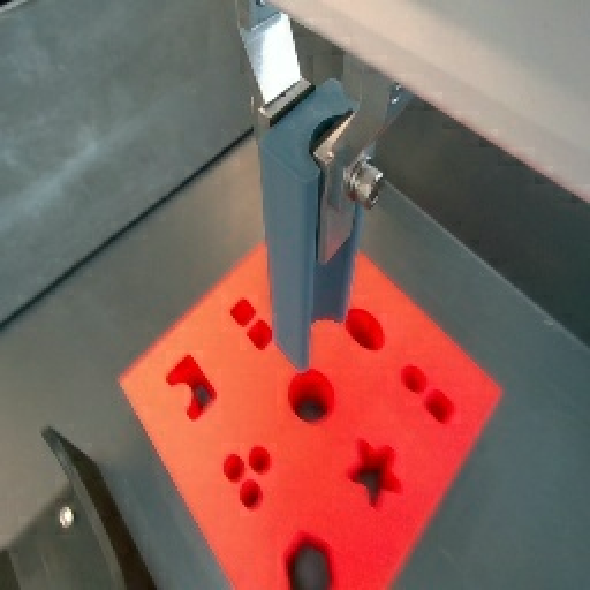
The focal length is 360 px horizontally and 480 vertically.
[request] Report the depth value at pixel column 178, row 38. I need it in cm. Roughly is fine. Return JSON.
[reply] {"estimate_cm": 46}
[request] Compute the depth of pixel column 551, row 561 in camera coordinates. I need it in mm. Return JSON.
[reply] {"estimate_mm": 286}
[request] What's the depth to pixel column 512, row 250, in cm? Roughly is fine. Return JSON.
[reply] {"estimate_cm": 38}
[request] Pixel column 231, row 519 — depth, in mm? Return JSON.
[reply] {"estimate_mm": 258}
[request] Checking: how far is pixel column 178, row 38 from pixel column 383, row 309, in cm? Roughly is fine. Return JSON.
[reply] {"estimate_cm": 37}
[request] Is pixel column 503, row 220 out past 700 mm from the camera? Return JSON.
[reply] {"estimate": false}
